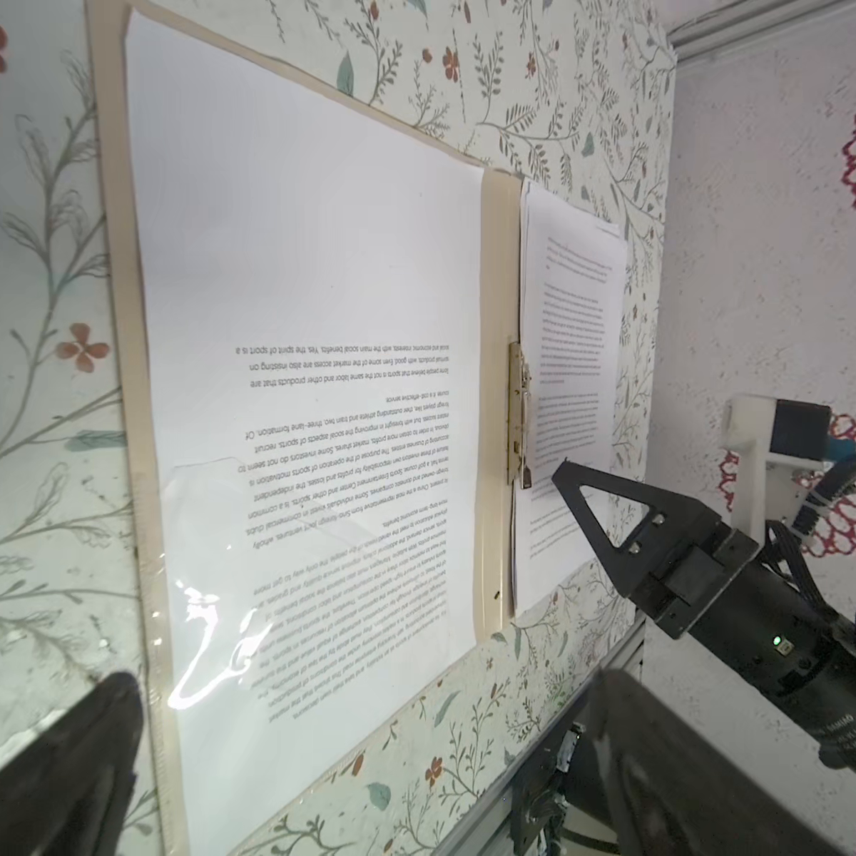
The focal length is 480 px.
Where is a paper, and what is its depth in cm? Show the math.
Position in the image: (311, 221)
Edges: (302, 86), (330, 764)
Apparent size = sqrt((330 - 302)**2 + (764 - 86)**2) = 679 px
Real size ~ 30.3 cm
Depth = focal length * real size / apparent size = 480 * 30.3 / 679 = 21.4 cm
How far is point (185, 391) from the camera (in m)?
0.18
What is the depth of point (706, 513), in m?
0.27
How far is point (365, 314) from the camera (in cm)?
24.0
